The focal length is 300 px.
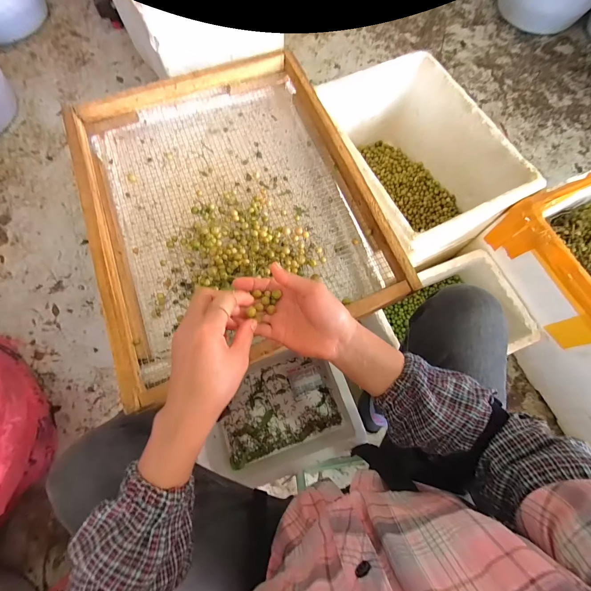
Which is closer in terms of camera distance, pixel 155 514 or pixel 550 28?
pixel 155 514

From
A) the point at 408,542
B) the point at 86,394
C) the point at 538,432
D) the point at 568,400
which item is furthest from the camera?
the point at 86,394

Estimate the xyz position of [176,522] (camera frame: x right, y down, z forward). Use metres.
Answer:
(-0.101, 0.193, 0.253)

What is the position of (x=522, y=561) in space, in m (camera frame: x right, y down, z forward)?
(0.139, 0.163, 0.182)

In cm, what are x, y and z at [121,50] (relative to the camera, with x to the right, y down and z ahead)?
(-69.2, -97.6, 118.4)

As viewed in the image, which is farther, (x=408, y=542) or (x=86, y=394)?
(x=86, y=394)

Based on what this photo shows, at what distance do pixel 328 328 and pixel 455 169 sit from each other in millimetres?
782

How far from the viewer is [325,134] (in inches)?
22.76

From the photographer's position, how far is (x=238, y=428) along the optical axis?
76.9 centimetres

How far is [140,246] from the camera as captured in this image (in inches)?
22.41

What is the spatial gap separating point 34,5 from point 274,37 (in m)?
0.95

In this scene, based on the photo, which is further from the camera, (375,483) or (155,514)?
(375,483)

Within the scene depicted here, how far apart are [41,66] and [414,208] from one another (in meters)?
1.50

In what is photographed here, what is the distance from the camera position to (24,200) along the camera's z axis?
3.237 feet

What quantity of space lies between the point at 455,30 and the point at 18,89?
173.0 centimetres

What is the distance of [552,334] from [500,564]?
70.8 centimetres

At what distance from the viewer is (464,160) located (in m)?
0.81

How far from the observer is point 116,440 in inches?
14.52

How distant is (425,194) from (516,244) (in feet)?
1.09

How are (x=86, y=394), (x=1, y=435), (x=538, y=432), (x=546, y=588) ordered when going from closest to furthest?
(x=546, y=588) < (x=538, y=432) < (x=1, y=435) < (x=86, y=394)

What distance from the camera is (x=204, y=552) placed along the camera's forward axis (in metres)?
0.36

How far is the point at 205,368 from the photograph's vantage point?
0.26 metres

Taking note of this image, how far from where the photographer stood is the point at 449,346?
1.365 feet
